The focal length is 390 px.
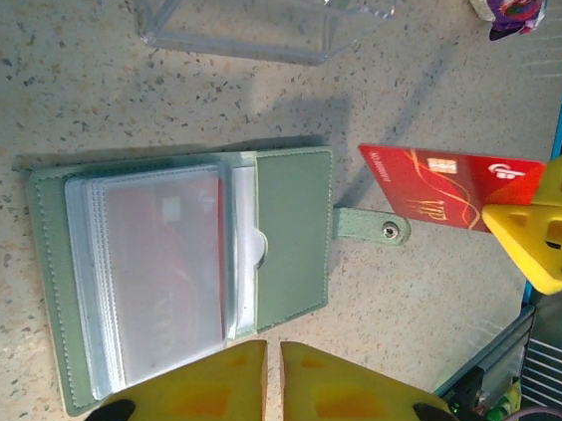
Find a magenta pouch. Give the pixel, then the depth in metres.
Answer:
(517, 1), 0.279 metres

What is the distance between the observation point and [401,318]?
1.140ft

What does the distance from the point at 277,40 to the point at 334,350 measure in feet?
0.70

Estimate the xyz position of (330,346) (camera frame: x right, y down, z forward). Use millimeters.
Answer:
(36, 100, 283)

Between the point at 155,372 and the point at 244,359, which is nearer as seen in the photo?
the point at 244,359

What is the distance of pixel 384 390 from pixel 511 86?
43.5 cm

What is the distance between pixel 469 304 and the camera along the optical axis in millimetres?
453

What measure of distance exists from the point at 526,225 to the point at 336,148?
0.13 m

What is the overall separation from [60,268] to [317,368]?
4.46 inches

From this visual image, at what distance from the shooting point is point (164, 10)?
157 mm

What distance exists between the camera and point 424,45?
28.7 centimetres

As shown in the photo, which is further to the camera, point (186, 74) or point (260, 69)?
point (260, 69)

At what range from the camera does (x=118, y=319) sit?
15.6 cm

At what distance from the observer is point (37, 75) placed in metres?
0.13

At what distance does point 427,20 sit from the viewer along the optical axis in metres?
0.28

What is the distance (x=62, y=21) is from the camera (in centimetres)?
13.4

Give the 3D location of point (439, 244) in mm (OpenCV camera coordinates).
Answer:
(150, 32, 369)

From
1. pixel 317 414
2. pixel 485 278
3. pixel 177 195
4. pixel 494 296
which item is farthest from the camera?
pixel 494 296

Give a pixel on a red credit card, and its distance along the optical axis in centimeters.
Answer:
[427, 188], 15.6 centimeters
